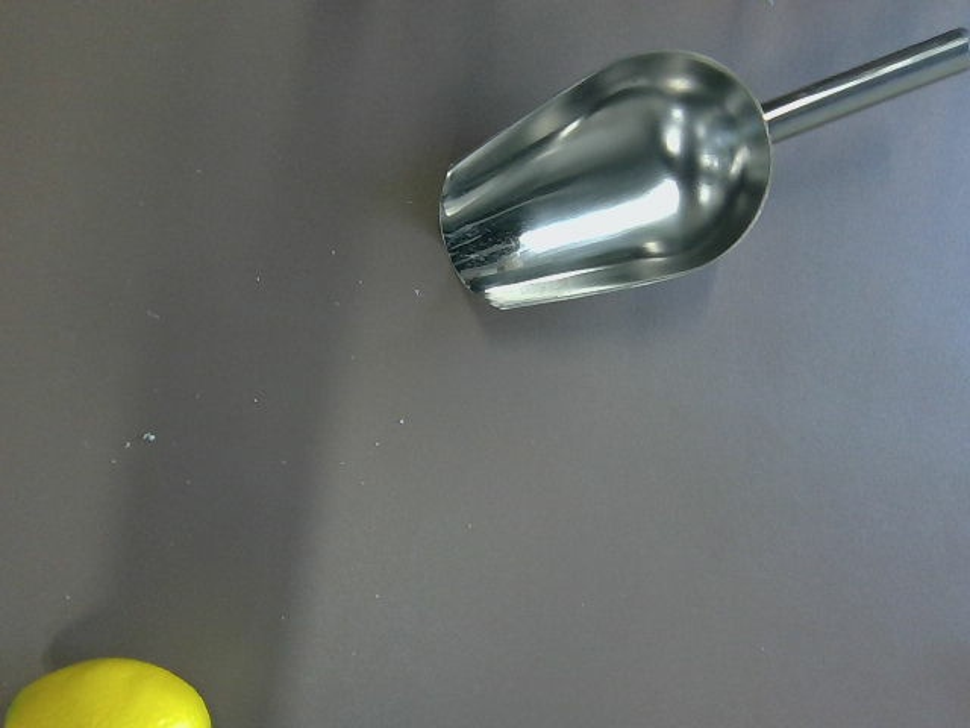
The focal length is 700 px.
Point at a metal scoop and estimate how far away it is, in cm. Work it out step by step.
Position in the image: (607, 176)
Edges: (662, 54), (749, 227)
Apparent size = √((749 - 662)² + (227 - 54)²) = 194 px
True size ≈ 8.5 cm
Distance from the camera = focal length × true size / apparent size = 700 × 8.5 / 194 = 30.7 cm
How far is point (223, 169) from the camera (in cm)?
33.1
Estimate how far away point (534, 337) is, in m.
0.346
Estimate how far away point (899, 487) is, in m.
0.363
